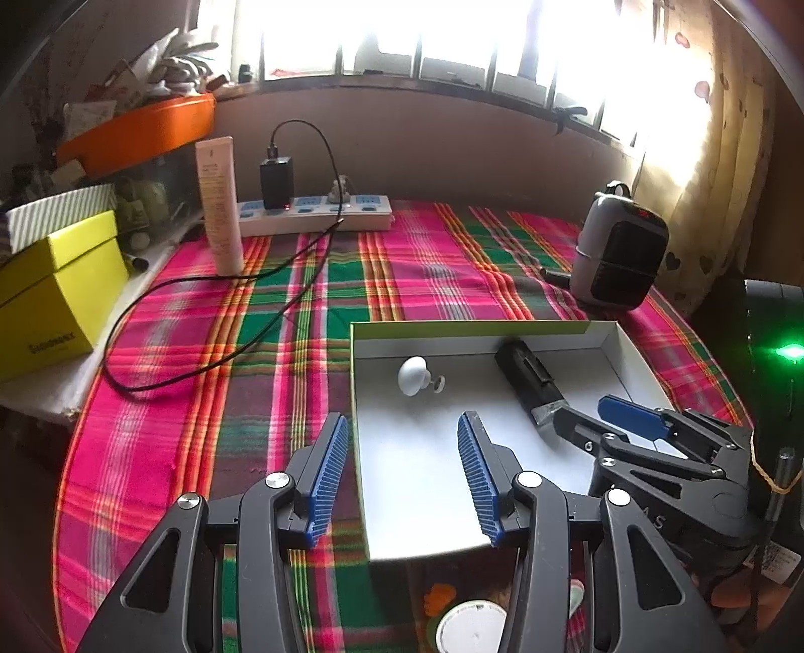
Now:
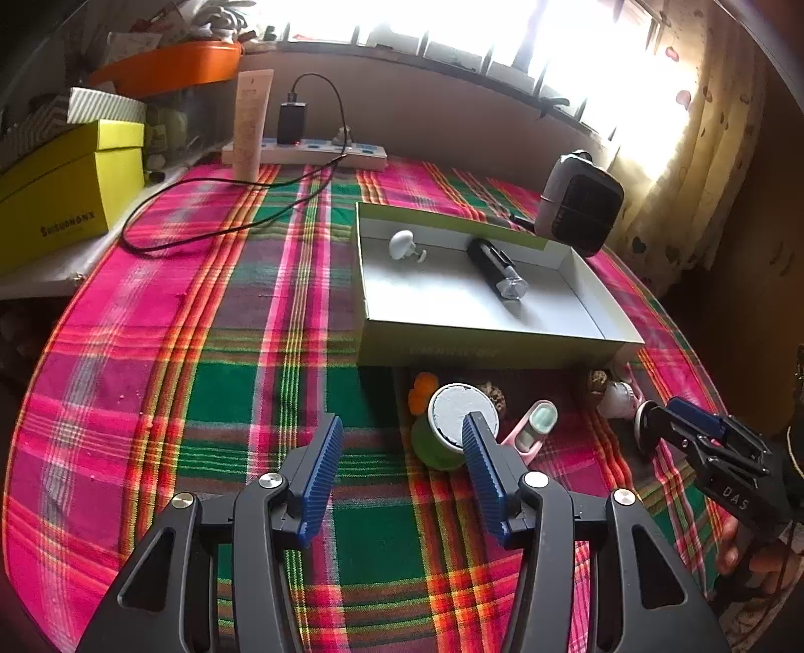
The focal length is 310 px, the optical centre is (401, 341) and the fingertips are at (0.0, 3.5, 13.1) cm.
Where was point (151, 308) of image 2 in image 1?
[144, 478]
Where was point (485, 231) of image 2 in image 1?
[517, 327]
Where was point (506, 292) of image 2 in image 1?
[543, 420]
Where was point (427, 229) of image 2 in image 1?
[445, 340]
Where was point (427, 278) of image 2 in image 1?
[446, 415]
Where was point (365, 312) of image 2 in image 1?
[365, 537]
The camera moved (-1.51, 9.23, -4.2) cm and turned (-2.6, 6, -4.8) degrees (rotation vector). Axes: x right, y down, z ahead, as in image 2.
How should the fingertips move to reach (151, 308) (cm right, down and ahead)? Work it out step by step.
Same point in image 1: (144, 478)
Lens distortion: too large to triangulate
Depth ≈ 16.2 cm
Right of the camera ≈ -17.4 cm
Down from the camera ≈ -2.3 cm
Offset = (right, down, depth) − fingertips = (-17.4, -2.3, 16.2) − (0.0, 3.5, 13.1) = (-17.4, -5.8, 3.1) cm
If I closed now, would that point be between the fingertips? no
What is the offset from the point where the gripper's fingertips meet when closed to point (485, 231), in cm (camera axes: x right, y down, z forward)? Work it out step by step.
Same point in image 1: (517, 327)
Lens distortion: too large to triangulate
Depth ≈ 27.8 cm
Right of the camera ≈ 8.1 cm
Down from the camera ≈ -10.6 cm
Offset = (right, down, depth) − fingertips = (8.1, -10.6, 27.8) − (0.0, 3.5, 13.1) = (8.1, -14.1, 14.7) cm
If I closed now, would that point be between the fingertips? no
